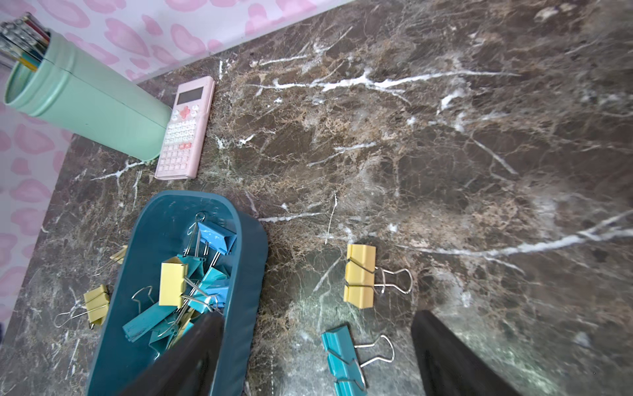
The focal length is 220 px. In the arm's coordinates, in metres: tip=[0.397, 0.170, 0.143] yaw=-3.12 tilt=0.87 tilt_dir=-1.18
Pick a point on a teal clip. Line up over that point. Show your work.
Teal clip: at (342, 357)
Going straight down, the gripper lands at: (365, 302)
Error right in the image ≈ -0.022 m
Error up in the image ≈ -0.041 m
Image right, in the arm's axes = (cos(yaw), sin(yaw)) = (cos(-3.12), sin(-3.12)) = (-1.000, -0.022)
Image up, in the arm's axes = (-sin(yaw), cos(yaw)) = (0.022, -1.000)
Move = error right × image right + error up × image up = -0.022 × (-1.000, -0.022) + (-0.041) × (0.022, -1.000) = (0.021, 0.041) m
Goal = tip + move = (0.397, 0.170) + (0.021, 0.041) = (0.418, 0.211) m
Distance to move = √(0.021² + 0.041²) = 0.046 m
Lined up already (within 0.02 m)? 0.046 ≥ 0.02, so no
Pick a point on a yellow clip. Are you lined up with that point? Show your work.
Yellow clip: at (360, 274)
Going straight down, the gripper lands at: (365, 302)
Error right in the image ≈ -0.003 m
Error up in the image ≈ 0.022 m
Image right, in the arm's axes = (cos(yaw), sin(yaw)) = (cos(-3.12), sin(-3.12)) = (-1.000, -0.022)
Image up, in the arm's axes = (-sin(yaw), cos(yaw)) = (0.022, -1.000)
Move = error right × image right + error up × image up = -0.003 × (-1.000, -0.022) + 0.022 × (0.022, -1.000) = (0.003, -0.022) m
Goal = tip + move = (0.397, 0.170) + (0.003, -0.022) = (0.400, 0.148) m
Distance to move = √(0.003² + (-0.022)²) = 0.022 m
Lined up (within 0.02 m)? 0.022 ≥ 0.02, so no
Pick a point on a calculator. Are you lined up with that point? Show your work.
Calculator: at (185, 131)
Going straight down, the gripper lands at: (365, 302)
Error right in the image ≈ -0.266 m
Error up in the image ≈ 0.223 m
Image right, in the arm's axes = (cos(yaw), sin(yaw)) = (cos(-3.12), sin(-3.12)) = (-1.000, -0.022)
Image up, in the arm's axes = (-sin(yaw), cos(yaw)) = (0.022, -1.000)
Move = error right × image right + error up × image up = -0.266 × (-1.000, -0.022) + 0.223 × (0.022, -1.000) = (0.271, -0.217) m
Goal = tip + move = (0.397, 0.170) + (0.271, -0.217) = (0.668, -0.047) m
Distance to move = √(0.271² + (-0.217)²) = 0.347 m
Lined up (within 0.02 m)? 0.347 ≥ 0.02, so no
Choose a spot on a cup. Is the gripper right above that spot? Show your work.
Cup: at (89, 99)
Going straight down, the gripper lands at: (365, 302)
Error right in the image ≈ -0.326 m
Error up in the image ≈ 0.224 m
Image right, in the arm's axes = (cos(yaw), sin(yaw)) = (cos(-3.12), sin(-3.12)) = (-1.000, -0.022)
Image up, in the arm's axes = (-sin(yaw), cos(yaw)) = (0.022, -1.000)
Move = error right × image right + error up × image up = -0.326 × (-1.000, -0.022) + 0.224 × (0.022, -1.000) = (0.331, -0.217) m
Goal = tip + move = (0.397, 0.170) + (0.331, -0.217) = (0.728, -0.047) m
Distance to move = √(0.331² + (-0.217)²) = 0.396 m
Lined up (within 0.02 m)? 0.396 ≥ 0.02, so no
